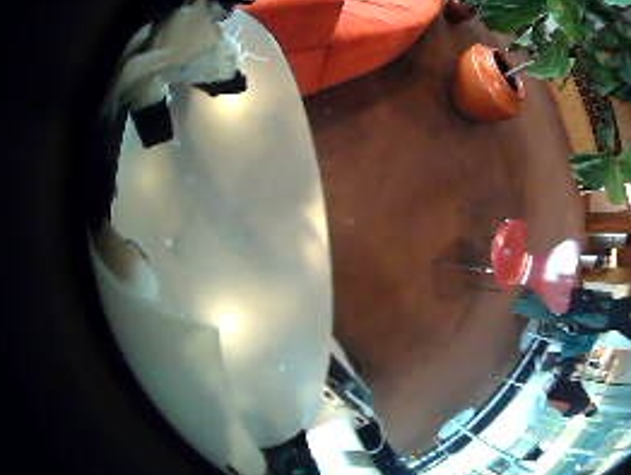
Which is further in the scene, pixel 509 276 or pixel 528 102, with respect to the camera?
pixel 528 102

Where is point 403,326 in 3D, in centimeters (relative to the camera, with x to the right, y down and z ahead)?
(52.1, 63.2, 109.5)

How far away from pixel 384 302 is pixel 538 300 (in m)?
1.94

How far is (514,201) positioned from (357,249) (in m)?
1.70

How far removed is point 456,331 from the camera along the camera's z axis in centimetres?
112.8

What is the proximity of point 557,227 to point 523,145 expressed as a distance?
5.635ft

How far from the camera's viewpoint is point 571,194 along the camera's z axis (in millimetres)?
964

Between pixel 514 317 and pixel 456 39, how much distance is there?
3.39m

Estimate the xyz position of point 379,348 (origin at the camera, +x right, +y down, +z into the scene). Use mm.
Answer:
(341, 758, 1108)

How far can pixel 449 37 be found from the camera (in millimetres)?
782

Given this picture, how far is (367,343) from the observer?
1.10m

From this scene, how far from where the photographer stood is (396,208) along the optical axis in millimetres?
1003

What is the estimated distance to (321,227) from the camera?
8.72 inches

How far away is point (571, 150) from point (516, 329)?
4.80 metres

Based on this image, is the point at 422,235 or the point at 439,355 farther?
the point at 439,355

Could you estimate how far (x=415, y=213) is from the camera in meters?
1.01

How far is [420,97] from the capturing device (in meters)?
0.92

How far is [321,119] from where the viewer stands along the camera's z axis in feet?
3.10

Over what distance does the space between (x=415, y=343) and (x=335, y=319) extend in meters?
0.63

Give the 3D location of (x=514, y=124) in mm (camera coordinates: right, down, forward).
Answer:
(2099, -1290, 888)

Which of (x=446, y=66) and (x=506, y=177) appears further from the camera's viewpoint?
(x=506, y=177)
